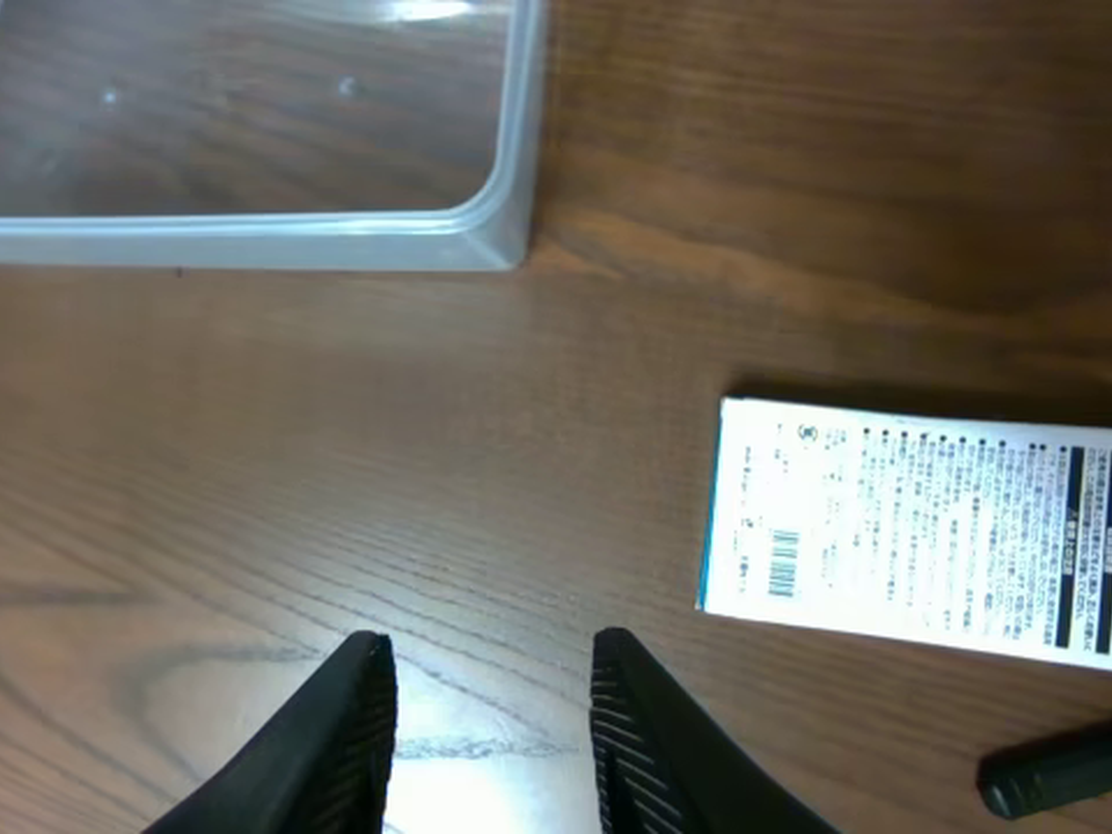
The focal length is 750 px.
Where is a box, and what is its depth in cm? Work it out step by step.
Location: (967, 533)
Opposite edges: (950, 645), (978, 422)
Size in the image = sqrt((978 - 950)**2 + (645 - 422)**2) = 225 px
Physical size ~ 7.4 cm
Depth = focal length * physical size / size in the image = 750 * 7.4 / 225 = 24.7 cm
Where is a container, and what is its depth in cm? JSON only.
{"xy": [267, 135], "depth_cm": 33.6}
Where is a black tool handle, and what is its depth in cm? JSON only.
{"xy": [1045, 774], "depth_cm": 24.6}
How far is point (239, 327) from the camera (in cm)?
33.3
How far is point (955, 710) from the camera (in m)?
0.261
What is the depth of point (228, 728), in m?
0.322
